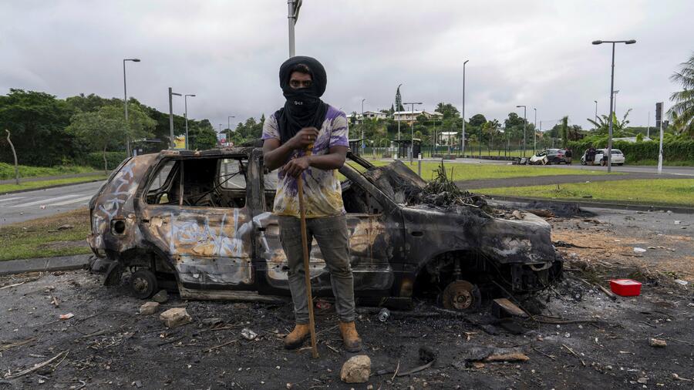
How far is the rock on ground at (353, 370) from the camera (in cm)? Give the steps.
Edges: (340, 369), (370, 369)
Actual size ≈ 19.6 cm
Size in pixels = 370 - 340 = 30 px
Focal length ≈ 450 px
Depth = focal length * actual size / size in pixels = 450 * 19.6 / 30 = 294.0 cm
